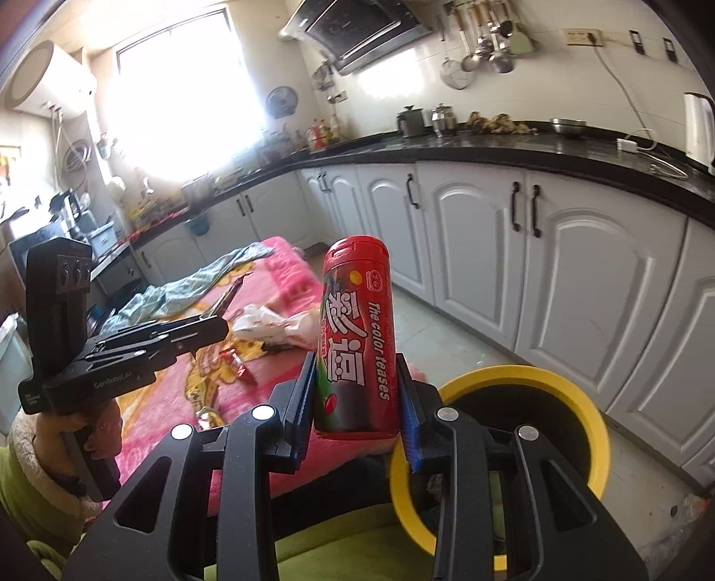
**Question:** How much further from the camera does the blue-grey cloth seen at (x=187, y=286) appear to be than the red candy tube seen at (x=357, y=331)? Use a full sentence.
**Answer:** The additional distance from the camera to the blue-grey cloth seen at (x=187, y=286), beyond the red candy tube seen at (x=357, y=331), is 0.616m.

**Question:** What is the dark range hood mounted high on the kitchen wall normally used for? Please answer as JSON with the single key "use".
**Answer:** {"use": "removing smoke, steam and cooking odours"}

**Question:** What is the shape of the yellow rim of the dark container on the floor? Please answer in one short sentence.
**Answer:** The yellow rim is round.

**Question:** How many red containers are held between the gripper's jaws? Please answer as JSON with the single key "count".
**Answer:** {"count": 1}

